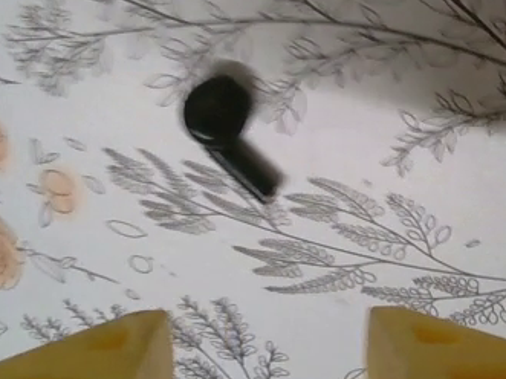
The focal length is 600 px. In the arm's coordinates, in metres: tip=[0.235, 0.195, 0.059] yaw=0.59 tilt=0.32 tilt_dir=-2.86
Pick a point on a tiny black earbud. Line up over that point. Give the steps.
Tiny black earbud: pixel (230, 132)
Spot straight below the gripper: (334, 188)
Error right in the image ≈ -0.022 m
Error up in the image ≈ 0.015 m
Image right, in the arm's axes = (cos(yaw), sin(yaw)) = (cos(0.59), sin(0.59)) = (0.831, 0.556)
Image up, in the arm's axes = (-sin(yaw), cos(yaw)) = (-0.556, 0.831)
Move = error right × image right + error up × image up = -0.022 × (0.831, 0.556) + 0.015 × (-0.556, 0.831) = (-0.027, 0.000) m
Goal = tip + move = (0.235, 0.195) + (-0.027, 0.000) = (0.208, 0.195) m
Length of the move = √((-0.027)² + 0.000²) = 0.027 m
Lined up already (within 0.02 m)? 0.027 ≥ 0.02, so no
